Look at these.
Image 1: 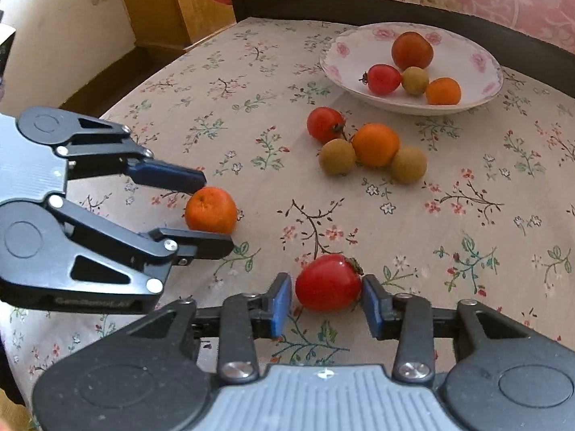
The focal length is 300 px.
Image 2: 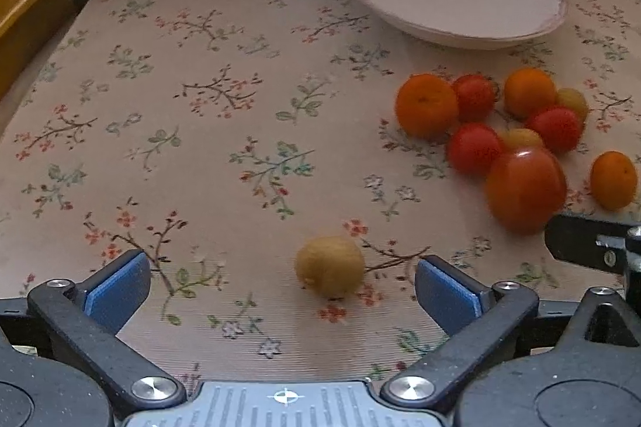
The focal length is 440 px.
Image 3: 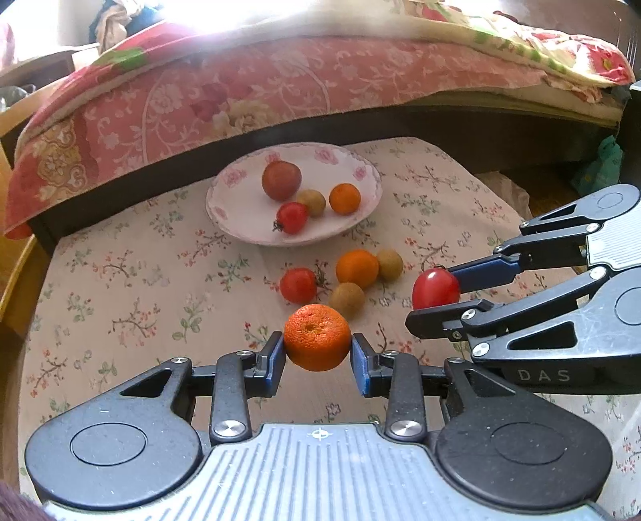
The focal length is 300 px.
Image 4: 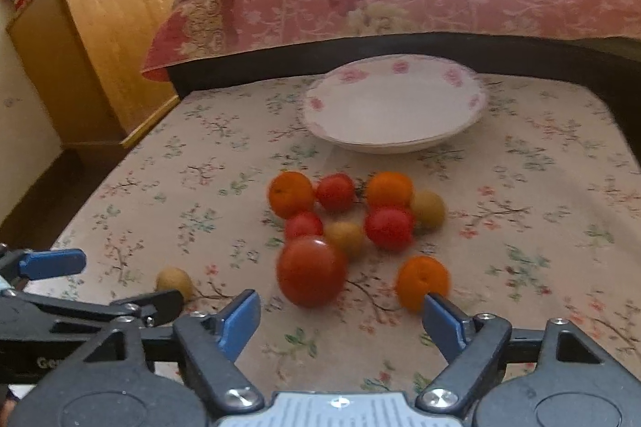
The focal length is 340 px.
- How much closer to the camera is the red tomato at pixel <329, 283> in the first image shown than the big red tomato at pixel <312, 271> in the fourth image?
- 4.9 centimeters
